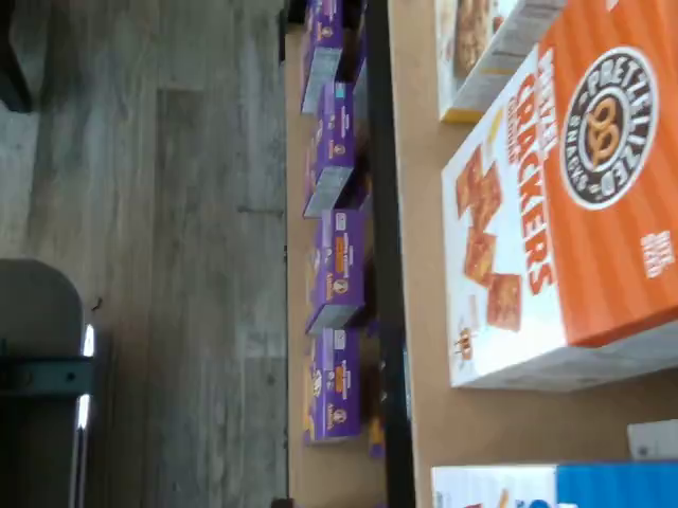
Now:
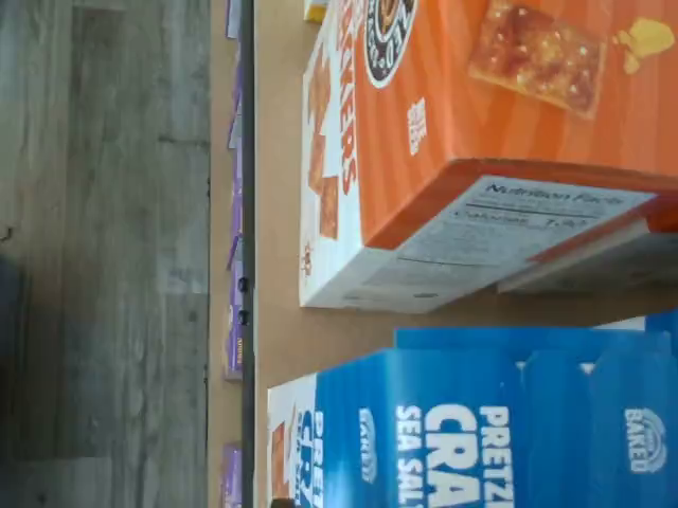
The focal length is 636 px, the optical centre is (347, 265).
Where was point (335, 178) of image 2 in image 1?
[515, 276]
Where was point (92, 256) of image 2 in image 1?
[176, 323]
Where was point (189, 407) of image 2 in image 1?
[268, 472]
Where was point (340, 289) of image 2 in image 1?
[508, 374]
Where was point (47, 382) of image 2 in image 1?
[134, 447]
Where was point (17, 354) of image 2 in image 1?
[106, 419]
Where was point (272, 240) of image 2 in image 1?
[423, 324]
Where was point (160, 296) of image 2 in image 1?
[239, 361]
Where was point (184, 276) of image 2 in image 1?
[262, 340]
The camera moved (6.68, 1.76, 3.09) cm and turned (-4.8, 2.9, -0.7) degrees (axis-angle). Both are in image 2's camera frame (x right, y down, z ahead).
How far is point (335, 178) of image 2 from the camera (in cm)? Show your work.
In image 1: (515, 276)
Lens distortion: small
With the camera's turn undone = (515, 276) rotated by (4.8, -2.9, 0.7) degrees = (481, 225)
Parallax in x = 481 - 335 = 146 px
Pixels from centre = 481 - 347 = 134 px
Depth = (focal length * move right - pixels from centre * move ahead) / parallax = (636 * 6.68 - 134 * 3.09) / 146 = (4248.48 - 414.06) / 146 = 3834.42 / 146 = 26.3 cm
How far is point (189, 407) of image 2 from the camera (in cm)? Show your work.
In image 1: (268, 472)
Lens distortion: small
With the camera's turn undone = (268, 472) rotated by (4.8, -2.9, 0.7) degrees = (235, 415)
Parallax in x = 235 - 189 = 46 px
Pixels from centre = 235 - 347 = -112 px
Depth = (focal length * move right - pixels from centre * move ahead) / parallax = (636 * 6.68 - (-112) * 3.09) / 46 = (4248.48 - (-346.08)) / 46 = 4594.56 / 46 = 99.9 cm
